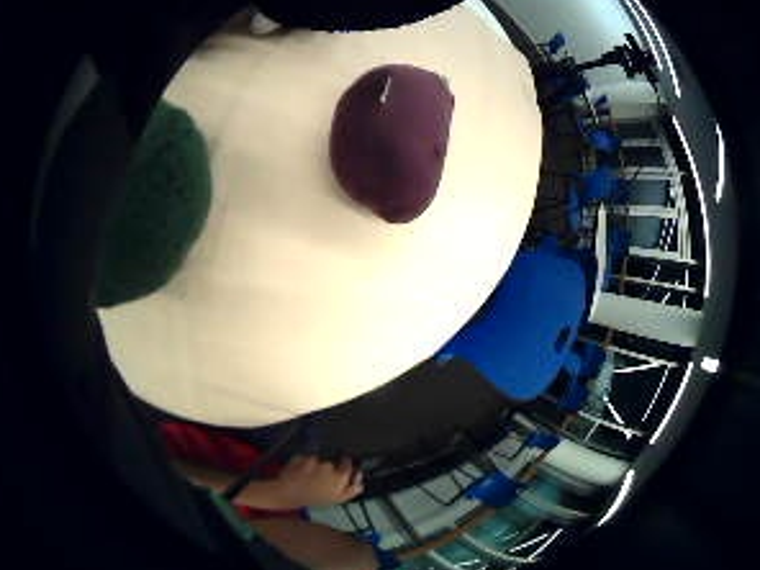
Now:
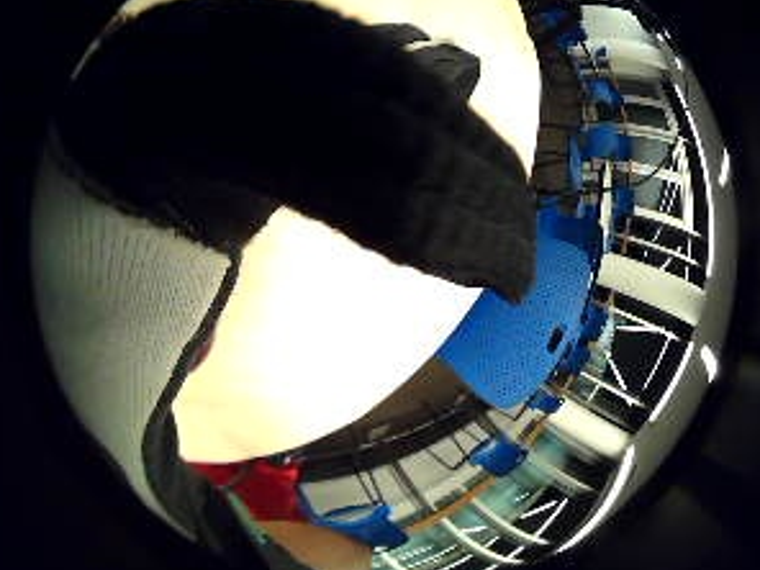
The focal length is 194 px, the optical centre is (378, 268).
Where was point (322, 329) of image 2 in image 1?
[434, 253]
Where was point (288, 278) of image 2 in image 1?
[427, 216]
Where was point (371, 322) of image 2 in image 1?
[455, 258]
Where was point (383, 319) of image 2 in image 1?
[460, 259]
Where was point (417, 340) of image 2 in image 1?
[472, 285]
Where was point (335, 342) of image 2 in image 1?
[437, 265]
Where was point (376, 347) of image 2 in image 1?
[454, 279]
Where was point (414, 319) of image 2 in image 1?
[473, 267]
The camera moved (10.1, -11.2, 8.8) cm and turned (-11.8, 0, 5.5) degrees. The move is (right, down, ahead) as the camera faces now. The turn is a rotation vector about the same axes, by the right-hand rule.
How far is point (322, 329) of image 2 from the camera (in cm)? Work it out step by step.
In image 1: (434, 253)
Lens distortion: small
With the camera's turn undone = (434, 253) rotated by (11.8, 0, -5.5) degrees = (433, 206)
Disparity in y = 206 − 329 = -123 px
Pixels from centre = 206 − 268 = -62 px
Depth = (focal length × move down − pixels from centre × move ahead) / disparity = (194 × (-11.2) − (-62) × 8.8) / (-123) = (-2172.8 − (-545.6)) / (-123) = -1627.2 / (-123) = 13.2 cm
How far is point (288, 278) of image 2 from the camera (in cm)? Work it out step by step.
In image 1: (427, 216)
Lens distortion: small
With the camera's turn undone = (427, 216) rotated by (11.8, 0, -5.5) degrees = (423, 165)
Disparity in x = 423 − 288 = 135 px
Pixels from centre = 423 − 378 = 45 px
Depth = (focal length × move right − pixels from centre × move ahead) / disparity = (194 × 10.1 − 45 × 8.8) / 135 = (1959.4 − 396) / 135 = 1563.4 / 135 = 11.6 cm
